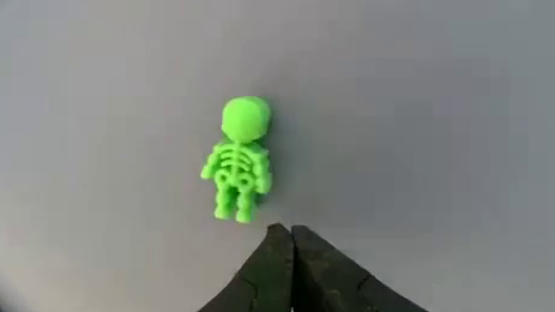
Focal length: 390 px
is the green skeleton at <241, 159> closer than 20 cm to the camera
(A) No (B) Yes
B
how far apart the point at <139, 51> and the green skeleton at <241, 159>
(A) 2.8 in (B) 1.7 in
B
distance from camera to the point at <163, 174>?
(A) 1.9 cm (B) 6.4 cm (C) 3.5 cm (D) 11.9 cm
D
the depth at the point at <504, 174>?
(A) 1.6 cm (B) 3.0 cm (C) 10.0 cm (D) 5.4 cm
C
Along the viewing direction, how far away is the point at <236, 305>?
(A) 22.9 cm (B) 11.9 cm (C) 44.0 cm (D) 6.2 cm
D
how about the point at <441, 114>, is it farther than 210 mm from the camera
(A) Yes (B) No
B
